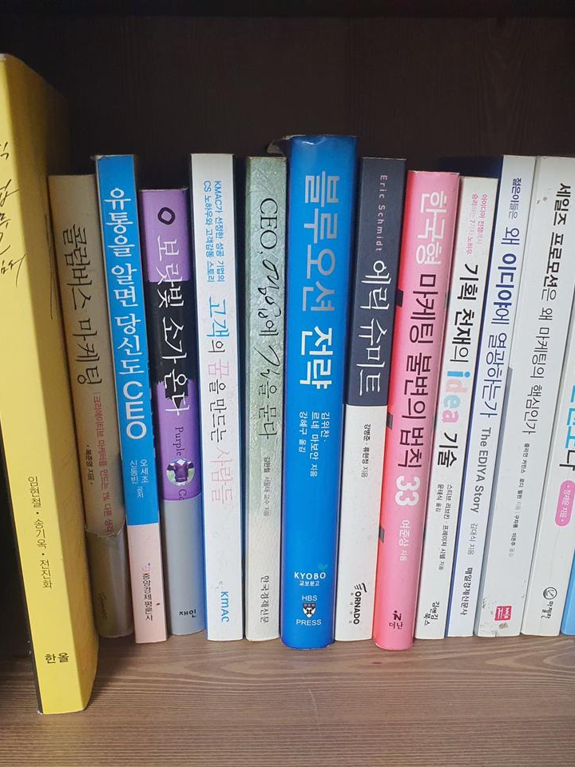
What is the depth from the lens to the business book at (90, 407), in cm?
41.4
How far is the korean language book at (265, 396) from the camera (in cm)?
41.4
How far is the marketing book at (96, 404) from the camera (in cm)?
41.4
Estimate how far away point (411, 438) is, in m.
0.399
